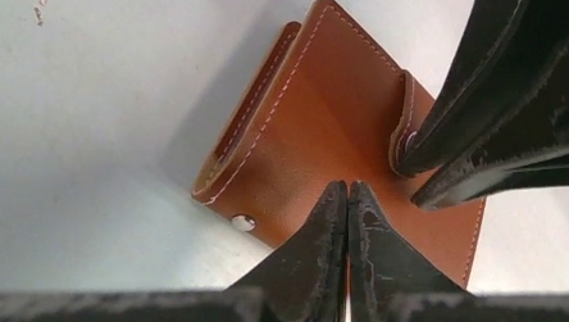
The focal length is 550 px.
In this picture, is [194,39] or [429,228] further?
[429,228]

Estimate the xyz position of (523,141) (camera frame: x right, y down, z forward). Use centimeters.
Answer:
(5.7, -0.4, 12.6)

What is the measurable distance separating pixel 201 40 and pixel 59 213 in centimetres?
6.5

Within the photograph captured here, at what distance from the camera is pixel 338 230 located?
10.7 centimetres

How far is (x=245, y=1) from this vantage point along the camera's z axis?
0.602 feet

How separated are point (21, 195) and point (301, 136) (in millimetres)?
74

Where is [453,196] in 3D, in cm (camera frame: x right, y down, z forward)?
(5.2, 1.1, 16.6)

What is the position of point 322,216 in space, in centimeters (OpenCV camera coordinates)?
(0.8, 1.1, 11.5)

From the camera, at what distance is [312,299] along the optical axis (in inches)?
2.93

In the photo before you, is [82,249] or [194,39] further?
[194,39]

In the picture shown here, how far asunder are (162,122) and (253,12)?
0.051 m

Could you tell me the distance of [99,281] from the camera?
0.148m

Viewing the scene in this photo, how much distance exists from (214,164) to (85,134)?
0.037 metres

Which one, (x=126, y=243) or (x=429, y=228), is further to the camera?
(x=429, y=228)

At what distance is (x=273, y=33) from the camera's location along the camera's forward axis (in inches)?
7.43

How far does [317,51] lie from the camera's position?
171 mm

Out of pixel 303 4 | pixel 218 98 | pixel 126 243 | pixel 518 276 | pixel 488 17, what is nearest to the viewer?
pixel 488 17

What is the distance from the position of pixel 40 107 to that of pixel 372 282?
0.103m

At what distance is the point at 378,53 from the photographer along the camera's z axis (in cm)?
18.6

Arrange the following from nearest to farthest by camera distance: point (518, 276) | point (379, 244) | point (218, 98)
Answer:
point (379, 244) < point (218, 98) < point (518, 276)

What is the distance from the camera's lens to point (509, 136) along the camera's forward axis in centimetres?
13.0

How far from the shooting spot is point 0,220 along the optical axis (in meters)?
0.137

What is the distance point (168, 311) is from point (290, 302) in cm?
4.2
